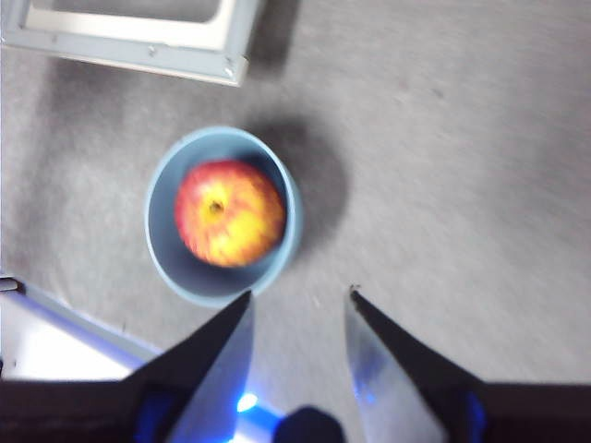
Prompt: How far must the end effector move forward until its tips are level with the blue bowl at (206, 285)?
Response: 15.2 cm ahead.

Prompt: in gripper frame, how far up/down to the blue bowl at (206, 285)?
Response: Move 8.3 cm down.

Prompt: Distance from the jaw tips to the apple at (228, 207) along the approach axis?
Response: Approximately 14.5 cm.

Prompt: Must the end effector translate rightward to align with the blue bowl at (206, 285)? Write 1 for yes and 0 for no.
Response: 0

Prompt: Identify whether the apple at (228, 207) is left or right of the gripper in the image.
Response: I'd say left.

